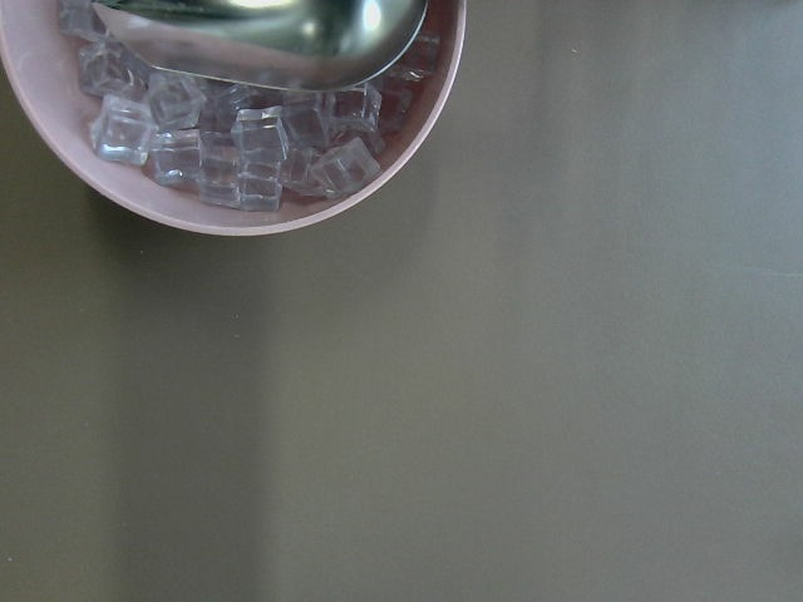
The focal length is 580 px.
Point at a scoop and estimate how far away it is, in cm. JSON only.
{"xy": [285, 44], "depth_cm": 24.8}
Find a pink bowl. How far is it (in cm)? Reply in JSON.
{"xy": [40, 57], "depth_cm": 26.1}
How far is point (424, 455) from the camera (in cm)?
35.9
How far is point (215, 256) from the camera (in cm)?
34.5
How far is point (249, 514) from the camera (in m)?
0.35
